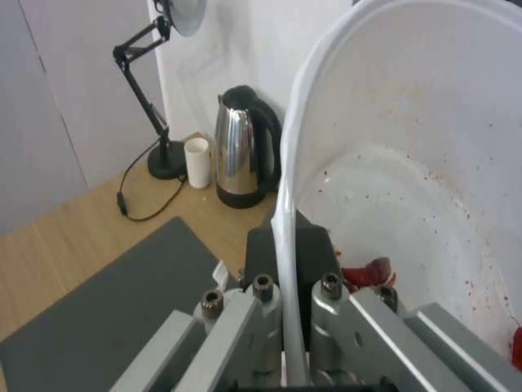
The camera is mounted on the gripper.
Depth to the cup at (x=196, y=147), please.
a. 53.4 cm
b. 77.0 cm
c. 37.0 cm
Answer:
b
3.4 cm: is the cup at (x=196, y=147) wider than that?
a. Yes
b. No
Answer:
a
